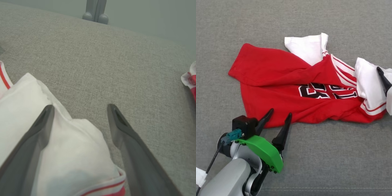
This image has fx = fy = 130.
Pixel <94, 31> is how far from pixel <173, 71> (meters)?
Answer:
Straight line: 0.130 metres.
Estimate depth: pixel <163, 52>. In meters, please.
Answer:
Maybe 0.228 metres.
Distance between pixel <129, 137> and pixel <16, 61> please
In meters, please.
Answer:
My estimate is 0.146 metres.
